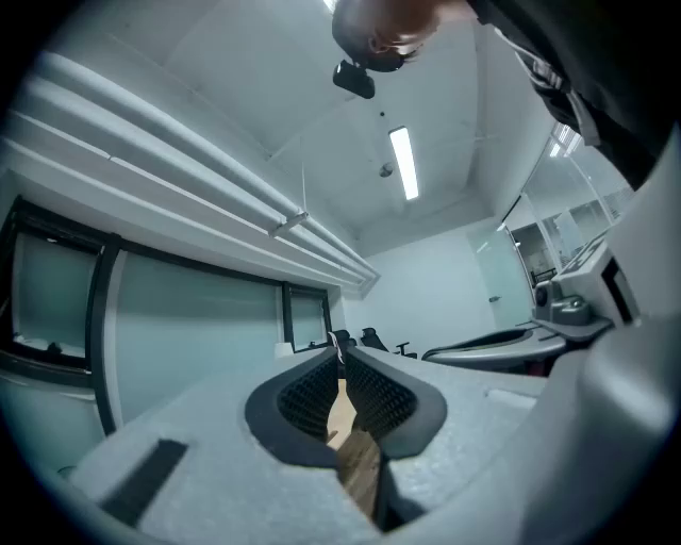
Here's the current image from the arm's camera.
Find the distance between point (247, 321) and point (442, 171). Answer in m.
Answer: 3.67
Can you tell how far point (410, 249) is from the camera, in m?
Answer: 3.08
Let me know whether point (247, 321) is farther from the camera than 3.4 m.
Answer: no
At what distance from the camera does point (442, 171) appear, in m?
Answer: 2.34
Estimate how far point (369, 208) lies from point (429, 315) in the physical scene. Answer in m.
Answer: 2.36
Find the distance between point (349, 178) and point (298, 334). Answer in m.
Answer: 2.43
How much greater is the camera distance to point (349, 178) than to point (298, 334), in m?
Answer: 0.46
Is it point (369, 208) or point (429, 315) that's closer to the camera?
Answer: point (429, 315)
